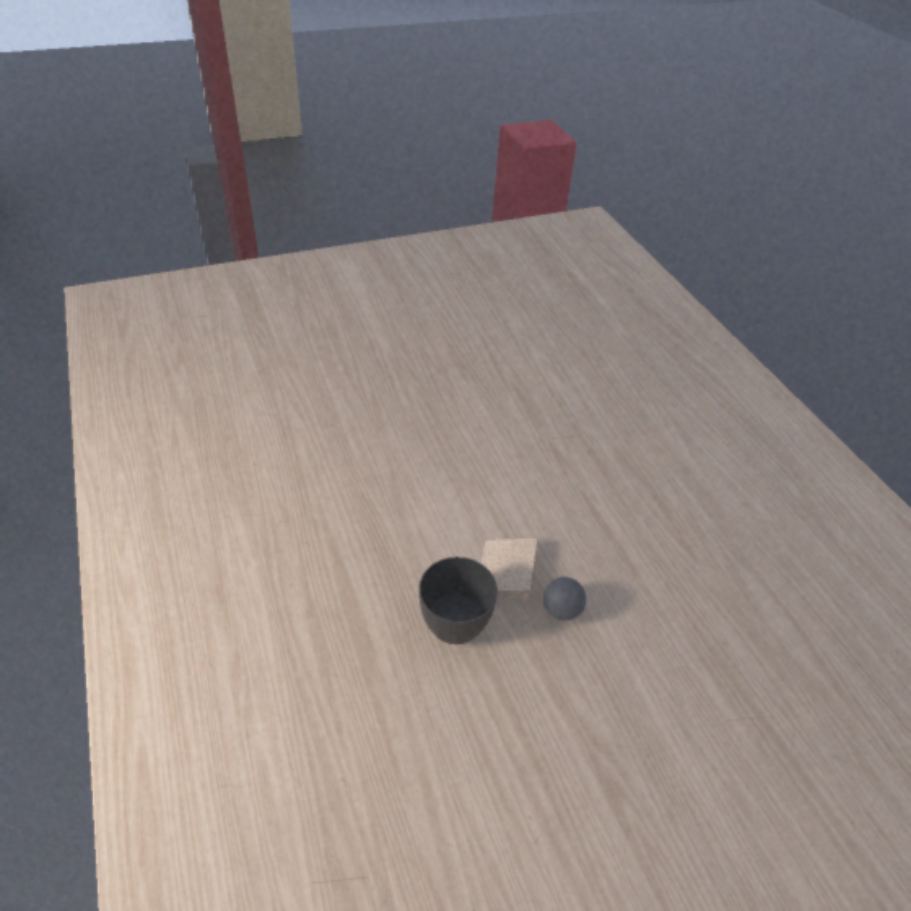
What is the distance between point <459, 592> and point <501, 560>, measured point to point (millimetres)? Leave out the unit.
62
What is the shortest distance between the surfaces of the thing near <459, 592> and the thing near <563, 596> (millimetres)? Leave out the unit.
52
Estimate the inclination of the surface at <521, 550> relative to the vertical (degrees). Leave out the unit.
71
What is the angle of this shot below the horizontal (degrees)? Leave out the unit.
46
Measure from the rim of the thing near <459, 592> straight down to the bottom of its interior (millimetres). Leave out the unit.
50
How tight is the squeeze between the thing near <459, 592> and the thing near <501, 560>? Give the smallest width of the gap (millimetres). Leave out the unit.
15
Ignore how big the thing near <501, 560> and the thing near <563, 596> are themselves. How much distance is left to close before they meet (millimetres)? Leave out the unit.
14
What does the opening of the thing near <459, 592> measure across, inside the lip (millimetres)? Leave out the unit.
71
